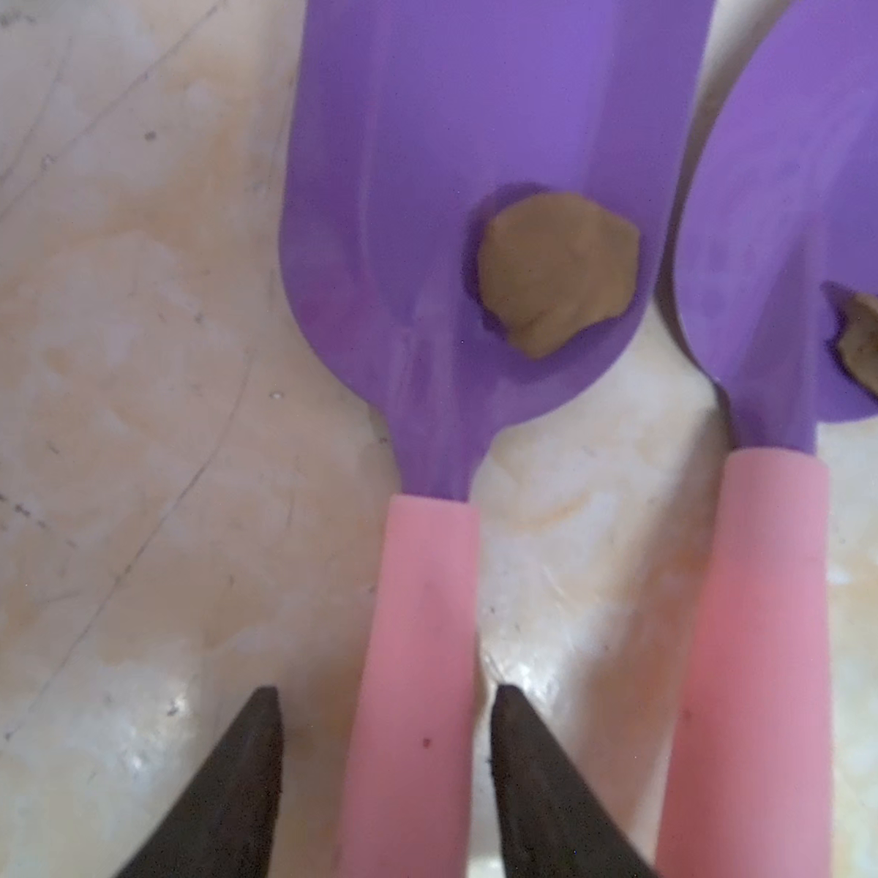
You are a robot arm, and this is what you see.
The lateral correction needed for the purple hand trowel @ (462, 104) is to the right.
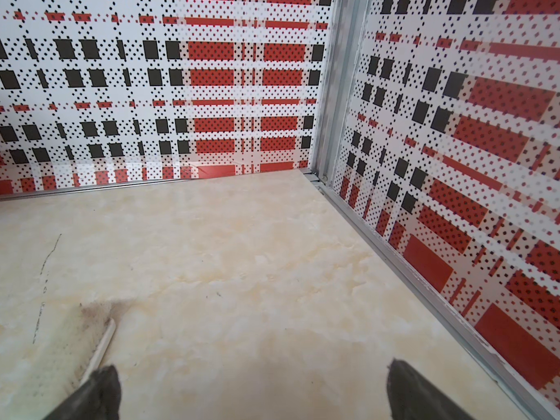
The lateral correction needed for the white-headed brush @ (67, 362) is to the left.
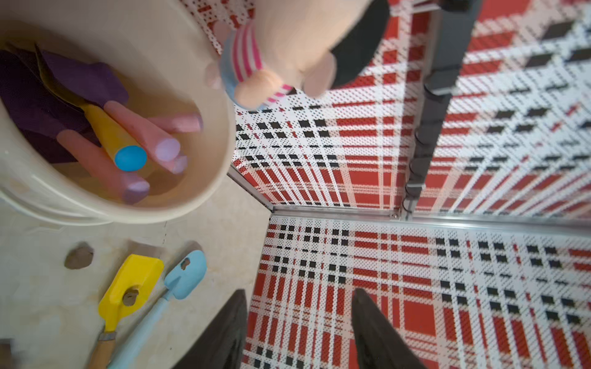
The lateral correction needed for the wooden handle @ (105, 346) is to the left.
